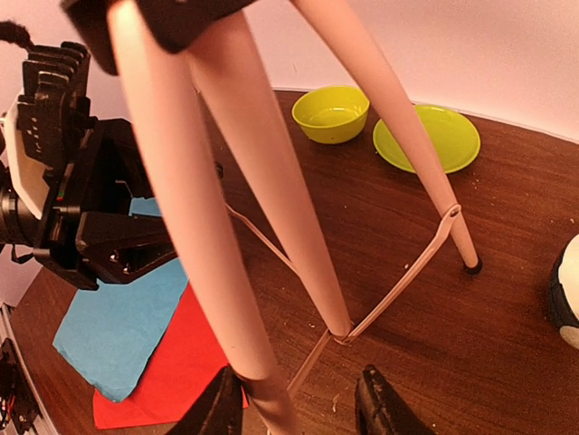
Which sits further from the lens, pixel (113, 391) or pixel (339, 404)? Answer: pixel (113, 391)
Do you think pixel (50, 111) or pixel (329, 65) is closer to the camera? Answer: pixel (50, 111)
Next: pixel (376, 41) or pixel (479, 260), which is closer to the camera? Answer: pixel (479, 260)
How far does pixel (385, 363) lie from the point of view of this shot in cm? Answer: 24.7 centimetres
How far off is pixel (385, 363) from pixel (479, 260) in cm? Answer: 13.9 centimetres
